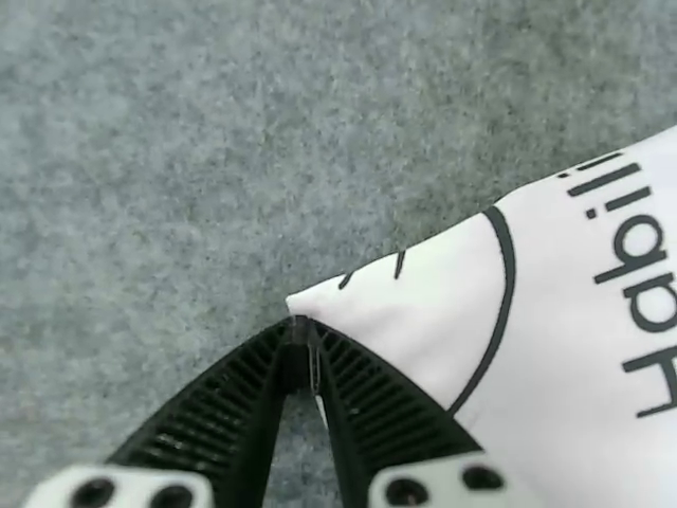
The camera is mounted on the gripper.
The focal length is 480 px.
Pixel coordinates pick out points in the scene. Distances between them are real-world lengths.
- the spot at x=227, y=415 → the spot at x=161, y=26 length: 9 cm.
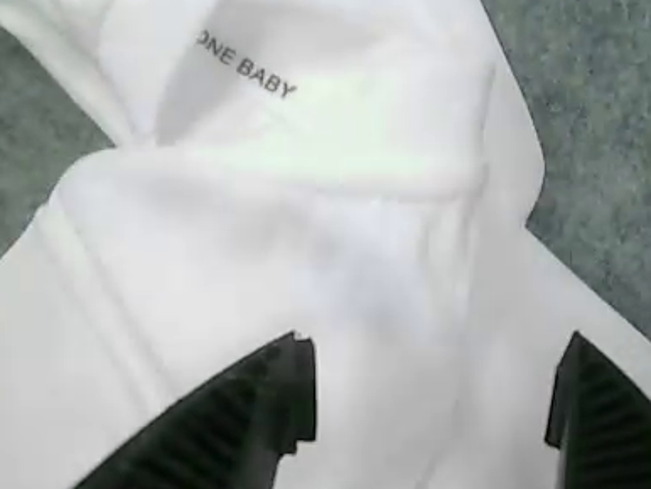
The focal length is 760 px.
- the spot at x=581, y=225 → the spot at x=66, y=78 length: 13 cm.
